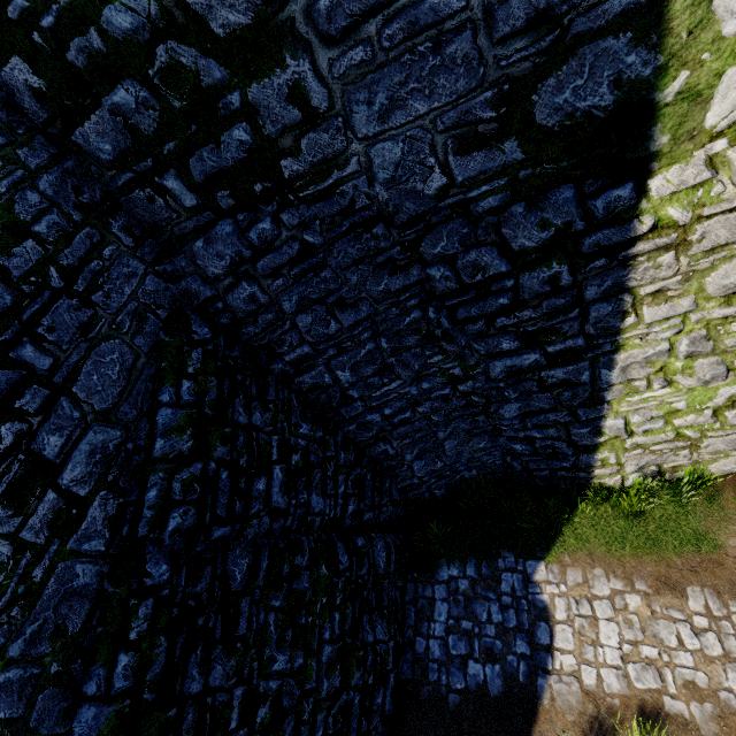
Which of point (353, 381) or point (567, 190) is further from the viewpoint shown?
point (353, 381)

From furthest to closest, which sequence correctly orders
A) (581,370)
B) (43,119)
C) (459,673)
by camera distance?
(459,673), (581,370), (43,119)

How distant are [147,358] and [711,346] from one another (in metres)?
7.46

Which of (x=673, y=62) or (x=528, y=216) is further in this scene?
(x=528, y=216)

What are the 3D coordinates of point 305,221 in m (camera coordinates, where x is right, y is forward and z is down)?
(-0.80, 4.72, -1.88)

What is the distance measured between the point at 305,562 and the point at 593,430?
5.17 meters

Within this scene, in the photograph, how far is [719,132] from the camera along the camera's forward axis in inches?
135

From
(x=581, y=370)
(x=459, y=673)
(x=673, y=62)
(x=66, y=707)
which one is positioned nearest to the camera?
(x=673, y=62)

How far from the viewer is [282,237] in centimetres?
484

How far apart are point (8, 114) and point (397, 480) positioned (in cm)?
788

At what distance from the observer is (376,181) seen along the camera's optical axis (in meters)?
4.24

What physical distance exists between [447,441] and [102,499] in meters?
5.42

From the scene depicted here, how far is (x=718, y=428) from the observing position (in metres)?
5.73

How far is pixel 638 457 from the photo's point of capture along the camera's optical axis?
638 centimetres

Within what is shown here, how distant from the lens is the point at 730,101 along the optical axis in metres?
3.24

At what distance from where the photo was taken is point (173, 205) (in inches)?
192

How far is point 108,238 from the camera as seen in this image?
475 centimetres

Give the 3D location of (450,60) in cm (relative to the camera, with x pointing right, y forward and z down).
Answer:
(73, 328, -274)

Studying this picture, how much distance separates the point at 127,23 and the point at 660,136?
5104 mm

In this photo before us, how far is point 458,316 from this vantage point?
17.2 feet

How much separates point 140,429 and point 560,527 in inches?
287

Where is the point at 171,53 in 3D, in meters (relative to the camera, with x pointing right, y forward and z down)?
(-1.88, 3.52, -3.01)

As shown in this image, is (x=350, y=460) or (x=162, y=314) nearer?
(x=162, y=314)
